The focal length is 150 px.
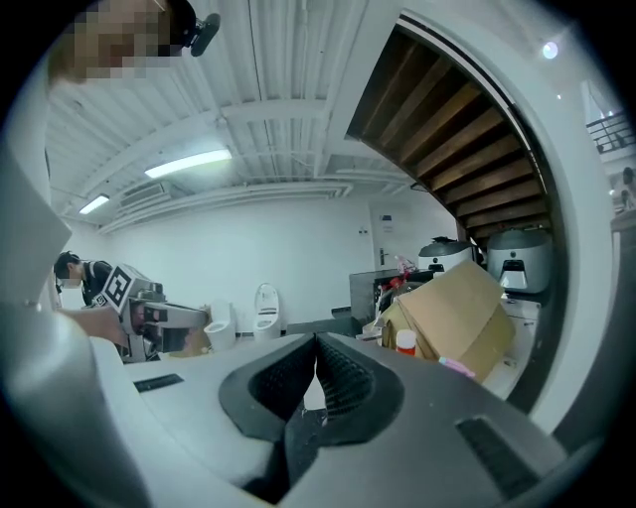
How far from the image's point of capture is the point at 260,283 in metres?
2.533

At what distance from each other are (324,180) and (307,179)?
0.370m

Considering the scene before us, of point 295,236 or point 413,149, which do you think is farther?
point 295,236

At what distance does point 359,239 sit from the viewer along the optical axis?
115.59 inches

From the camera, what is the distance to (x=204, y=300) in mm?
2315

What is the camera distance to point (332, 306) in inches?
108.67

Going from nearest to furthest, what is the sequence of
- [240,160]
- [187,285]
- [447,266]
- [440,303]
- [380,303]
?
[440,303]
[380,303]
[447,266]
[240,160]
[187,285]

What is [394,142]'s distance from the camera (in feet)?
4.487

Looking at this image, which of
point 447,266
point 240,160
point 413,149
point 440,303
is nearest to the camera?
point 440,303

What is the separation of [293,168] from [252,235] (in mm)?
1389

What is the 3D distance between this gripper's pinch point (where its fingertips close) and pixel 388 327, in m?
0.622

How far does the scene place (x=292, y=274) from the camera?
2650 mm

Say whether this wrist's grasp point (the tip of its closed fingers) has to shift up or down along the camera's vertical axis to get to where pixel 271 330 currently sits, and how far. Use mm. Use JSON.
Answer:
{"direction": "down", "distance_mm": 1051}

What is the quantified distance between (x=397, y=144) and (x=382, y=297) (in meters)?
1.724

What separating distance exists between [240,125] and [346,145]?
127.8cm

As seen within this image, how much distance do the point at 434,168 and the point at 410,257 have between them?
7.332ft

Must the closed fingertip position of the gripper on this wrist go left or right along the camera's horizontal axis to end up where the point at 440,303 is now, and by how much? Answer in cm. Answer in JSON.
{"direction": "right", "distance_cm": 42.2}

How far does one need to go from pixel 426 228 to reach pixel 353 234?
2077 mm

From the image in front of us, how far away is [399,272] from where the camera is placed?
45.74 inches

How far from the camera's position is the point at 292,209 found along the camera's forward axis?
8.907 ft

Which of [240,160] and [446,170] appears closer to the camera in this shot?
[446,170]

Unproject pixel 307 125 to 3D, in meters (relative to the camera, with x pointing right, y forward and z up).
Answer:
(-0.134, 1.443, 1.558)

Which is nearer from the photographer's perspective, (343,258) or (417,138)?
(417,138)

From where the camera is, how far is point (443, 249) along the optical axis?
1183mm

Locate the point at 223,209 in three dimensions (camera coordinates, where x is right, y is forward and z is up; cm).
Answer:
(-179.9, 246.8, 87.3)

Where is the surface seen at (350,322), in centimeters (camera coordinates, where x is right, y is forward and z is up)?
(22.7, 101.7, -48.4)

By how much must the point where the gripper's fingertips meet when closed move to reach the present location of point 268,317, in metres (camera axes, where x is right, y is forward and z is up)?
(-0.795, 2.125, -0.940)
